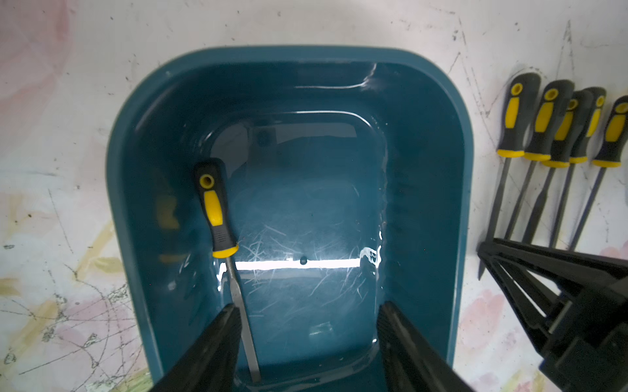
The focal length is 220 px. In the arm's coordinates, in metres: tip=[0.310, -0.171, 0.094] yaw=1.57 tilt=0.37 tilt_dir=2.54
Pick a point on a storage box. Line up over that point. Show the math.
Storage box: at (461, 204)
Where the gripper would land: (288, 243)
Offset right in the image ≈ 0.085 m
Offset up in the image ≈ 0.039 m
Image right, in the arm's axes = (cos(yaw), sin(yaw)) = (cos(1.57), sin(1.57)) = (0.001, 1.000)
Image up, in the arm's axes = (-sin(yaw), cos(yaw)) = (-1.000, 0.001)
Move = offset right * image right + offset up * image up = 0.085 * (0.001, 1.000) + 0.039 * (-1.000, 0.001) = (-0.039, 0.085) m
Target = tip + move = (0.310, -0.171) + (-0.039, 0.085) = (0.271, -0.086) m
Length of the move = sqrt((-0.039)^2 + 0.085^2) = 0.094 m
Lined up before moving (within 0.02 m)? 0.094 >= 0.02, so no
